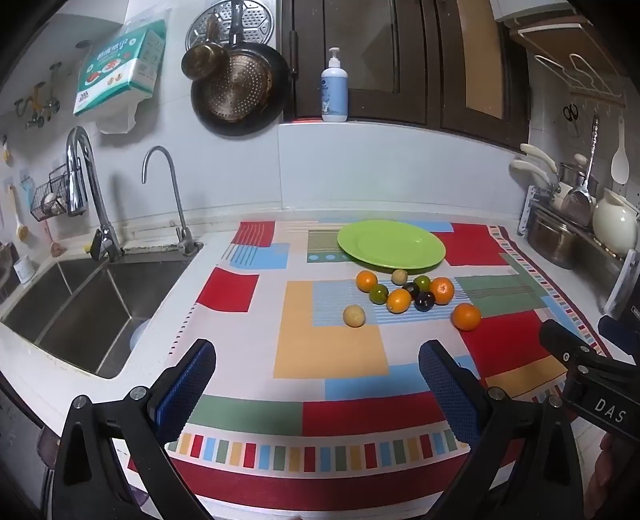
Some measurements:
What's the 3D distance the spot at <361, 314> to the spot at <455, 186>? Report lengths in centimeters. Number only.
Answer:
46.5
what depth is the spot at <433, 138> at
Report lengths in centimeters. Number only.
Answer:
46.7
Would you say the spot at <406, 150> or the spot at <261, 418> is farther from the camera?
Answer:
spot at <406, 150>
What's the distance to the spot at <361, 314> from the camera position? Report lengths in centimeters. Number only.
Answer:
29.9
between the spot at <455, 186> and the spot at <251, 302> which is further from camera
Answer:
spot at <455, 186>
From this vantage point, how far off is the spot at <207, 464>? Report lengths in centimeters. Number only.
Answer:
15.2
